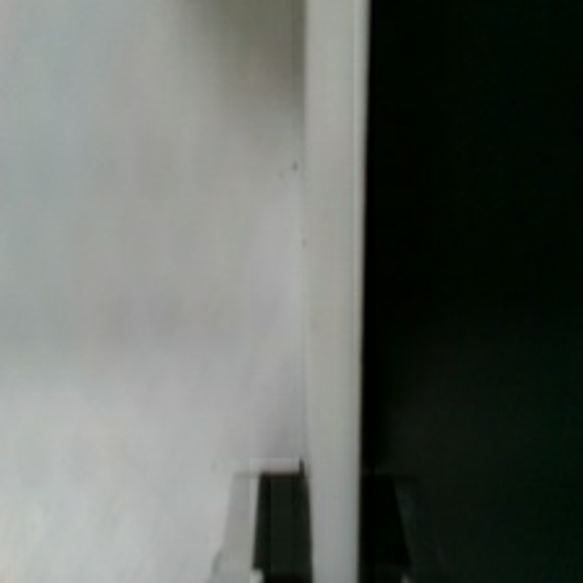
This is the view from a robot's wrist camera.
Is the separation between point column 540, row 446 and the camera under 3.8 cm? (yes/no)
no
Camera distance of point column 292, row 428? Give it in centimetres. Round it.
roughly 11 cm
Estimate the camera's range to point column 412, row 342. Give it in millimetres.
roughly 87 mm
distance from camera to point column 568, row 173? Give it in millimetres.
roughly 81 mm
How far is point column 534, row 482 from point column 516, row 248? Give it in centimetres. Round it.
roughly 3 cm
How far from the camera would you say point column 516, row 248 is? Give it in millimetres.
roughly 83 mm
